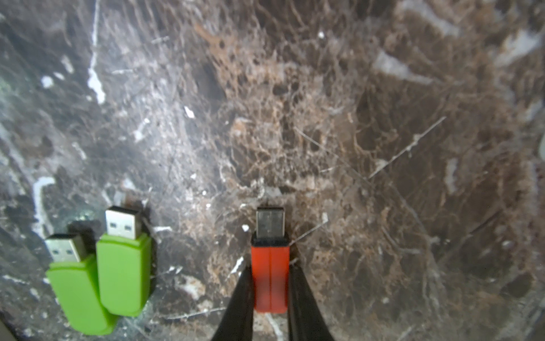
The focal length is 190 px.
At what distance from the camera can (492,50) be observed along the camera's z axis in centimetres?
6.8

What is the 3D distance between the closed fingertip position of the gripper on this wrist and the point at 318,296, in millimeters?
28

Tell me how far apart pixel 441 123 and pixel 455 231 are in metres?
0.051

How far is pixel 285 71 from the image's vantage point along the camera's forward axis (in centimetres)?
6.9

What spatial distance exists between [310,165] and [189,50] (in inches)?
2.35

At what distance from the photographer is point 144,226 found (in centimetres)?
8.7

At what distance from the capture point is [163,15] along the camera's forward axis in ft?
0.207

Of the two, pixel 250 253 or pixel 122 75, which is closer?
pixel 122 75

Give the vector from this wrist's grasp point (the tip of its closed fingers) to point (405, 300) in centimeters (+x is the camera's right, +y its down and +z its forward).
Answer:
(7.2, 1.6, 0.8)

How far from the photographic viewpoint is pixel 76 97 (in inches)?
2.78

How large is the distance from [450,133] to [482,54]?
0.087 feet

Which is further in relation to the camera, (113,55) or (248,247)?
(248,247)

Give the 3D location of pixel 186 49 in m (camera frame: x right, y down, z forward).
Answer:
(-0.030, -0.039, 0.066)

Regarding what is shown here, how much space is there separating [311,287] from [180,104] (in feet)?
0.332

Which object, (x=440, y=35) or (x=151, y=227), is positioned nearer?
(x=440, y=35)

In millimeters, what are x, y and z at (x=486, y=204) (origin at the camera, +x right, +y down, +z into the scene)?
(97, 15, 86)

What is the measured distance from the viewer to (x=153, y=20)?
0.209 ft

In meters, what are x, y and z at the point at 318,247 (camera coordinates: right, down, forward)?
(0.022, 0.035, 0.092)

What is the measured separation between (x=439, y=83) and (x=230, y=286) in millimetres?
123

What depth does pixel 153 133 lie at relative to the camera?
0.245 ft

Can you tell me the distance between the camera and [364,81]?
7.0cm

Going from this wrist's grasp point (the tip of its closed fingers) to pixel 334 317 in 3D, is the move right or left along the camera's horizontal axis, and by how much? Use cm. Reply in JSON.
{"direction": "right", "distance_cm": 3.4}

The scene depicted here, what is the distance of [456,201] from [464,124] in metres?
0.032

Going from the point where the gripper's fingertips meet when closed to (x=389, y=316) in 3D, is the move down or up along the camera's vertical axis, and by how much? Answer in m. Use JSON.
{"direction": "down", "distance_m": 0.027}

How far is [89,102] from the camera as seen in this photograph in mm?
71
